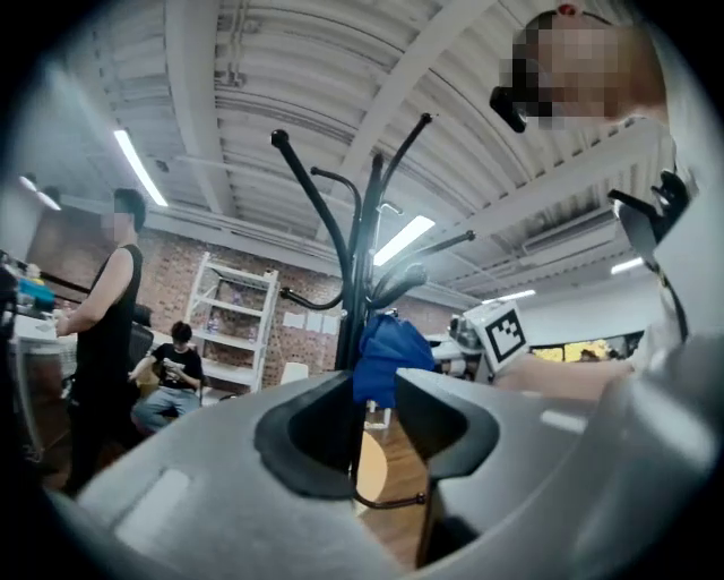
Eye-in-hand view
Question: camera to the pole near [359, 283] distance pls
I need it in m.
Answer: 0.24 m

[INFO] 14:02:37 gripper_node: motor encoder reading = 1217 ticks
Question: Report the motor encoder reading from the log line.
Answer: 1217 ticks

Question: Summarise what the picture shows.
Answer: A gripper's jaws are in front of a black coat rack with a blue item hanging low on it, in a room with brick walls, white shelves and several people.

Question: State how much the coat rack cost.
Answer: Can't tell from the photo.

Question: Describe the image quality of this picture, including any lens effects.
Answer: The image is a wide fisheye view with dark, rounded corners and a slightly soft focus.

Question: Distance of the surface at [416, 227] from the lens, in m?
Answer: 1.45 m

Question: From where this photo was taken, how far away is the surface at [398, 201], in m?
Answer: 1.86 m

